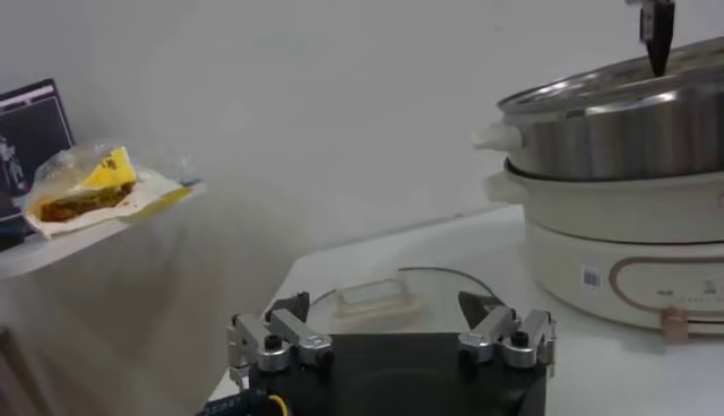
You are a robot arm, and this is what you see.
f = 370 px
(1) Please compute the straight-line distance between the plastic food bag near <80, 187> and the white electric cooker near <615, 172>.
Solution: 0.584 meters
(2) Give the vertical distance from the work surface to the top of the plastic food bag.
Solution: 0.290 meters
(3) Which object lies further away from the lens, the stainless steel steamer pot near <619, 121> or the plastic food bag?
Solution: the plastic food bag
